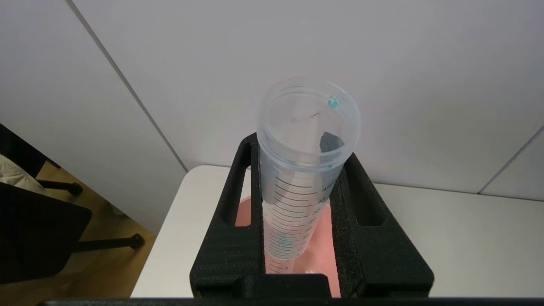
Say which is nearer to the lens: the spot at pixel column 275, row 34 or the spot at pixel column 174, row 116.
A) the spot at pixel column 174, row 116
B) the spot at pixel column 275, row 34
B)
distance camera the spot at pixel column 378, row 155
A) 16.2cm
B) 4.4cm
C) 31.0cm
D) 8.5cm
C)
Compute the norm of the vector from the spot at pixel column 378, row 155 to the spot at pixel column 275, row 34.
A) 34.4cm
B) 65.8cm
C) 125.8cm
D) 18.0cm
D)
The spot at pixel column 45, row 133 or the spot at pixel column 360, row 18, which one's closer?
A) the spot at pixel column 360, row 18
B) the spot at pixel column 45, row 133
A)
